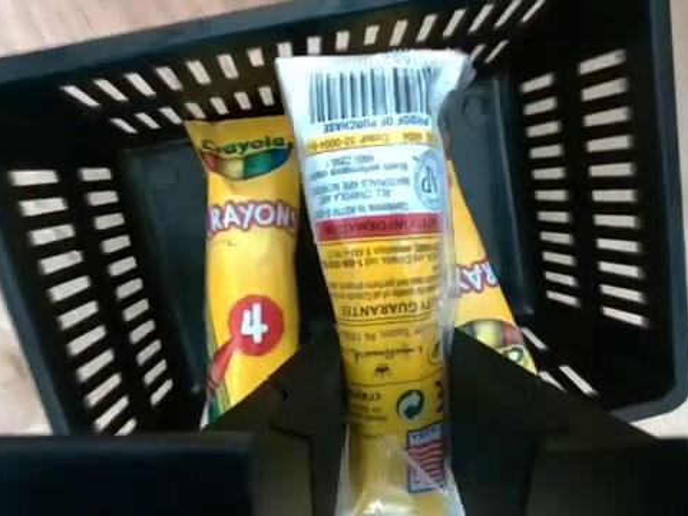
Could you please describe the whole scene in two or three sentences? A gripper holds a yellow crayon packet with its printed back, including a barcode, facing the camera. Behind it, two more yellow crayon packets lie in a black plastic basket with slotted sides. The basket rests on a light-coloured surface.
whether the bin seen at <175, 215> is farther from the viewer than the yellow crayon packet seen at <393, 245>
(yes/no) Yes.
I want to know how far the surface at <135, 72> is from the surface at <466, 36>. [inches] 3.3
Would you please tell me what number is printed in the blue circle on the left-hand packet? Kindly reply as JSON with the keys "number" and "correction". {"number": 4, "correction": "The circle on the left-hand packet is red, not blue."}
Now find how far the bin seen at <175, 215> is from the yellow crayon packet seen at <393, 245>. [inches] 3.8
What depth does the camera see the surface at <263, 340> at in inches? 4.8
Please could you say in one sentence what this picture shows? The picture shows a gripper holding a yellow crayon packet above a black slotted basket that contains two more crayon packets.
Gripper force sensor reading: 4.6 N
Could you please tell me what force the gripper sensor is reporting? 4.6 N
